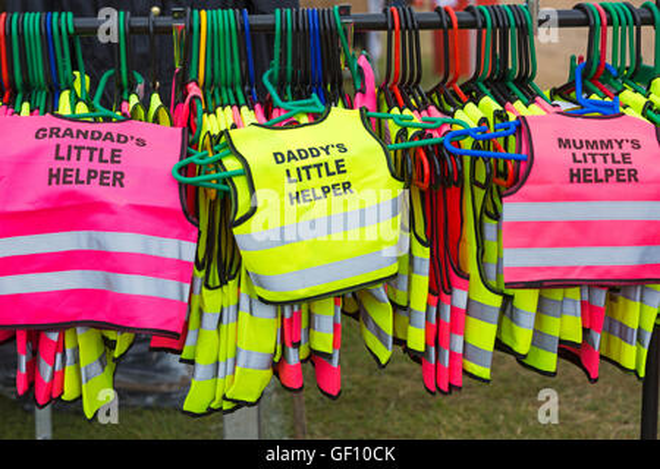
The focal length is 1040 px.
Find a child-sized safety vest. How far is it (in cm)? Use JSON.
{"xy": [314, 207], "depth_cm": 181.4}
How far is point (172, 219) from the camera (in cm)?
182.2
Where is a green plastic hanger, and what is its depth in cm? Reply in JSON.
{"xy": [236, 60], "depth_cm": 196.1}
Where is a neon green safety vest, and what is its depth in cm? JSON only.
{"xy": [478, 290], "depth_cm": 200.9}
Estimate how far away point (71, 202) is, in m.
1.792
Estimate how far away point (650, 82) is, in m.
2.065
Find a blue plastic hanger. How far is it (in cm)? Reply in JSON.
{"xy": [250, 54], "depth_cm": 196.5}
